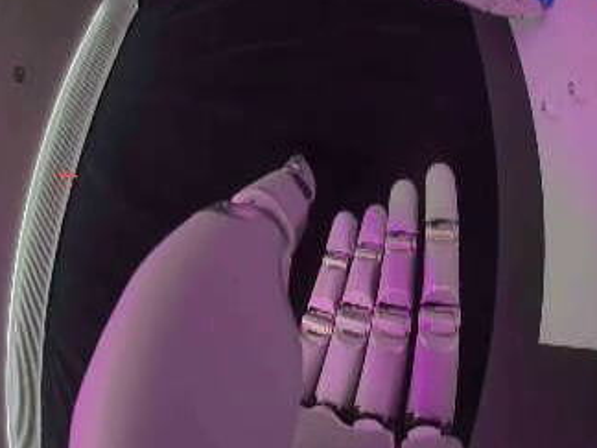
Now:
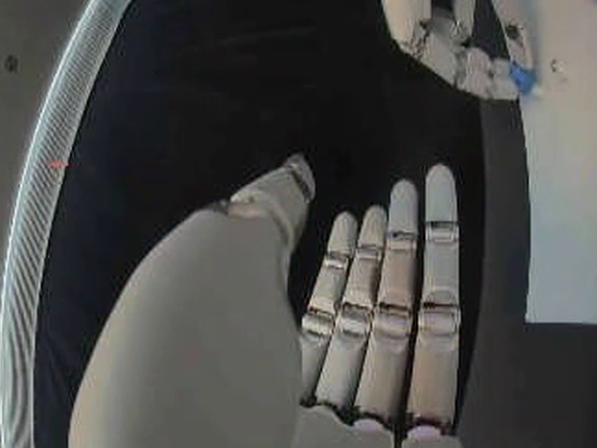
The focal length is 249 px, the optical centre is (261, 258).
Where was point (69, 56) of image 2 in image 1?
[75, 66]
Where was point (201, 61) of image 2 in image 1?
[208, 71]
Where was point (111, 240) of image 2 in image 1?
[119, 251]
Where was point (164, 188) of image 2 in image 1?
[172, 200]
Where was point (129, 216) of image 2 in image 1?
[137, 227]
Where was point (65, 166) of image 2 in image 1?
[72, 177]
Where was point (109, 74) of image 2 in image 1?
[116, 85]
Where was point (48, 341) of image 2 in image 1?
[56, 351]
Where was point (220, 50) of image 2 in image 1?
[226, 60]
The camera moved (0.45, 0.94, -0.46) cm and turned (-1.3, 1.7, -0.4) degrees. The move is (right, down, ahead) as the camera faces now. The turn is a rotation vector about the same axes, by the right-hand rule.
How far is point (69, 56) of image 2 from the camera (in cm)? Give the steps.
Match in image 1: (75, 66)
Lens distortion: too large to triangulate
Estimated depth ≈ 97.3 cm
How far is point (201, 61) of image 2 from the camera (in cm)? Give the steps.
Match in image 1: (208, 71)
Lens distortion: too large to triangulate
Estimated depth ≈ 78.9 cm
